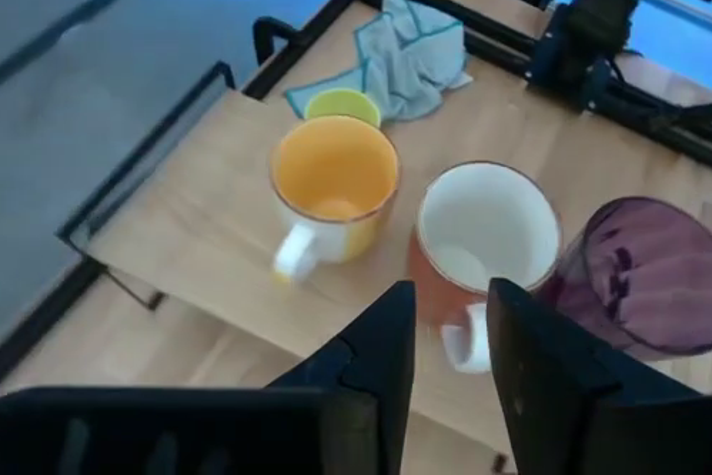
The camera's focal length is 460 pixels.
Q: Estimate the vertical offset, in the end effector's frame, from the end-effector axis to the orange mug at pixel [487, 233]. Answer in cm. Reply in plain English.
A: The gripper's vertical error to the orange mug at pixel [487, 233], expressed in its own frame, is 5.4 centimeters down.
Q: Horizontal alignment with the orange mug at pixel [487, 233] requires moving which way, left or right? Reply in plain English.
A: Horizontally, the orange mug at pixel [487, 233] is offset from the gripper to the right.
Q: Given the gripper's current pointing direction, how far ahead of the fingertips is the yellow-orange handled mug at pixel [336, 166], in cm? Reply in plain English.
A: Along where the gripper points, the separation between its tips and the yellow-orange handled mug at pixel [336, 166] is 24.4 centimeters.
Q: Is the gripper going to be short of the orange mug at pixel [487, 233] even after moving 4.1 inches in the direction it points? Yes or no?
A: Yes.
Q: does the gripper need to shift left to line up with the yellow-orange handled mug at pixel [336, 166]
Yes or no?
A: Yes.
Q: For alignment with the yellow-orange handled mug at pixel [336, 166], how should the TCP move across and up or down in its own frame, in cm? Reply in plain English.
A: To center the yellow-orange handled mug at pixel [336, 166] on the tool axis, the gripper moves 6.7 centimeters left and 2.3 centimeters down.
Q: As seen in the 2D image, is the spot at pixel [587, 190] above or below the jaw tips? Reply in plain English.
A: The spot at pixel [587, 190] appears above the jaw tips in the 2D image.
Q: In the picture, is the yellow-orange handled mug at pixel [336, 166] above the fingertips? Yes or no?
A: Yes.
